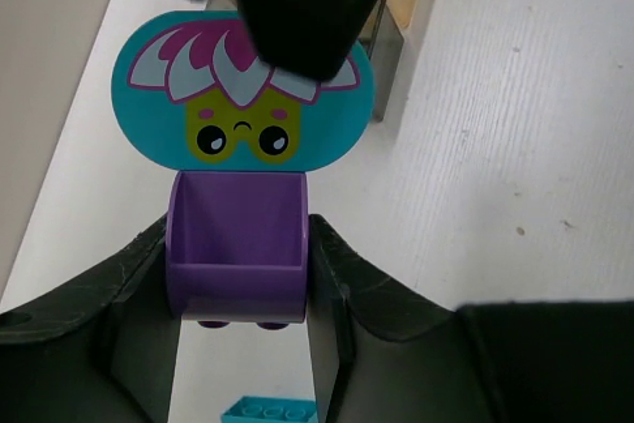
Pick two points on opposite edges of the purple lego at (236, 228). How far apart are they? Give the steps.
Actual span ≈ 3.5 cm
Edge pixels: (236, 172), (236, 320)
Span in the image = 320 - 172 = 148 px
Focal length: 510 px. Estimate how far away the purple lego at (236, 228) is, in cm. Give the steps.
Distance = focal length × actual span / span in the image = 510 × 3.5 / 148 = 12.1 cm
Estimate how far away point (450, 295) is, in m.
0.339
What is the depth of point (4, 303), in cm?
56.7
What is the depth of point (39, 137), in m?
0.577
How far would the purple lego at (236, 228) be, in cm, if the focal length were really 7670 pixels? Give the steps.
Distance = focal length × actual span / span in the image = 7670 × 3.5 / 148 = 181.4 cm
